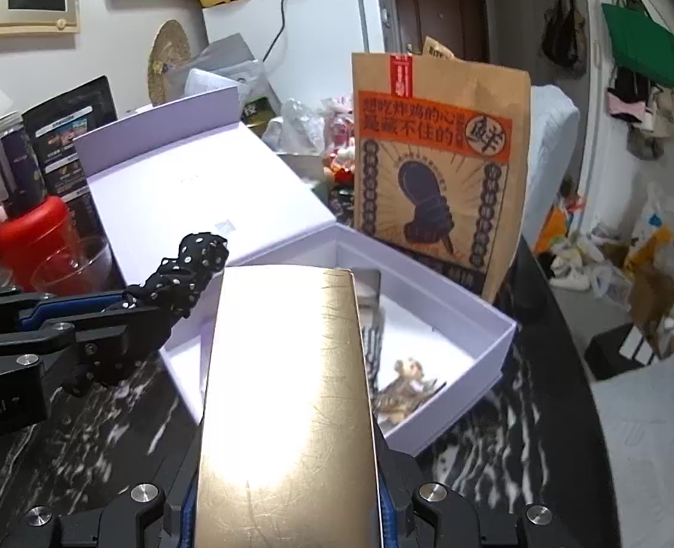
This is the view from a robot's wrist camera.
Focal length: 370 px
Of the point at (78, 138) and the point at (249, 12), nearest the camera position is the point at (78, 138).
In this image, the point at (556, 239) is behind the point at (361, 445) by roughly 166 cm.
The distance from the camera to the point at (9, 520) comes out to 16 cm.
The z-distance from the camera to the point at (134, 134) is 38 cm.
